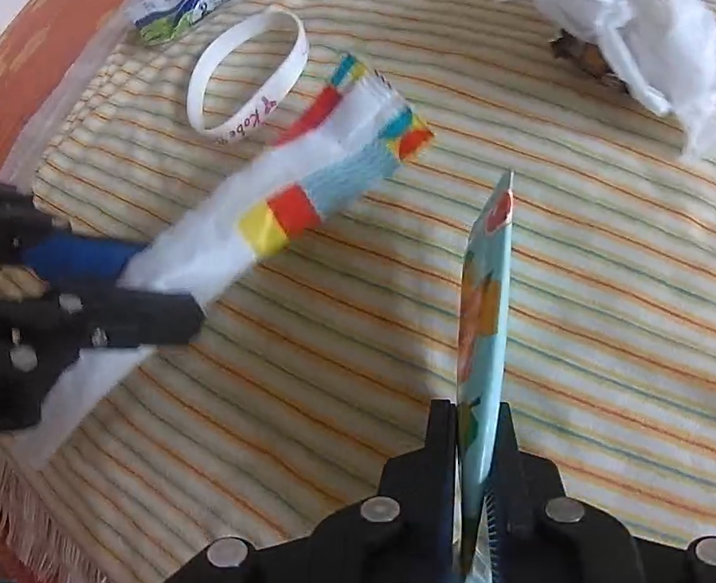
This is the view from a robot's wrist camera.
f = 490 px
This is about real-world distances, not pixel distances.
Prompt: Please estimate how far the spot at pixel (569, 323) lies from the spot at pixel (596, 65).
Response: Looks like 9.2 cm.

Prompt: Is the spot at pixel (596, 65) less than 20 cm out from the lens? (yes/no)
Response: yes

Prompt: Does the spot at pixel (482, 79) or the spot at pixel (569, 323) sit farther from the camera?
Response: The spot at pixel (482, 79), by depth.

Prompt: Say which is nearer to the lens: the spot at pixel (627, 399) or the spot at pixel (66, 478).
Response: That would be the spot at pixel (627, 399).

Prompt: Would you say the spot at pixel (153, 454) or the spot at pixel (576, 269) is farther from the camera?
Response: I'd go with the spot at pixel (153, 454).

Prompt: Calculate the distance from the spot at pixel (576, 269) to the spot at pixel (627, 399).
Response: Around 4.2 cm.

